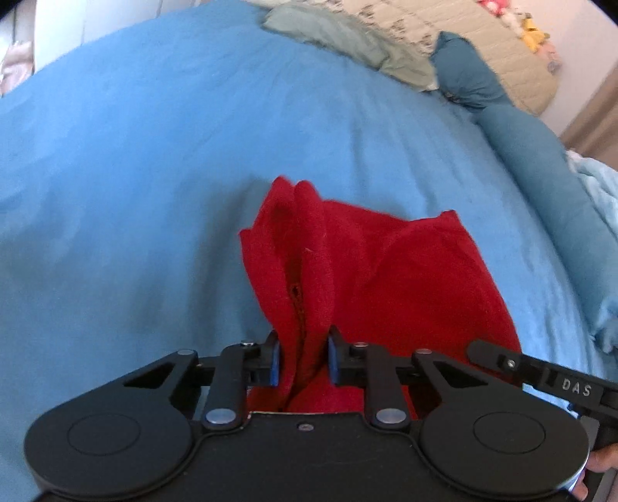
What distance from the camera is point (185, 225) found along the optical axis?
0.210 m

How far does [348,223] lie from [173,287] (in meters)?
0.146

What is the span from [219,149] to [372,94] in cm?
47.5

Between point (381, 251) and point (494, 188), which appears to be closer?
point (381, 251)

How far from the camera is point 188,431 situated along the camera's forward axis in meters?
0.053

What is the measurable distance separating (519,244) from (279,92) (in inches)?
20.38

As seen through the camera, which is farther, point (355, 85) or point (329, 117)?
point (355, 85)

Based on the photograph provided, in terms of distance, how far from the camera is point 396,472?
0.043 metres

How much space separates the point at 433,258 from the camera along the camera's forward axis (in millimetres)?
220

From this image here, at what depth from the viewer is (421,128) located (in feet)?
1.825

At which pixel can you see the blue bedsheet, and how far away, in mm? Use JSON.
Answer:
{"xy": [135, 192], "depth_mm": 206}

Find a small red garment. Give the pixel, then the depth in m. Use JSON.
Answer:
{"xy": [370, 270], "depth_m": 0.214}

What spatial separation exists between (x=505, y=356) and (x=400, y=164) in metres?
0.328

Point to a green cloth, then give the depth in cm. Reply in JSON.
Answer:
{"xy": [347, 34], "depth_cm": 69.6}

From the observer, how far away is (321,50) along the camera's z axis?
0.666 meters

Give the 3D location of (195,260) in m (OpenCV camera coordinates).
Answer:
(-0.083, -0.007, 0.199)

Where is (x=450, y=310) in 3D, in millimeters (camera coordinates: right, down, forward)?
(108, 31, 196)

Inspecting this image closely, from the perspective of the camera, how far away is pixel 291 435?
0.183ft

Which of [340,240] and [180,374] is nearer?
[180,374]

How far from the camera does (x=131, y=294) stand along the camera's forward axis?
167 mm

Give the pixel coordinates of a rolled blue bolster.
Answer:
[541,154]
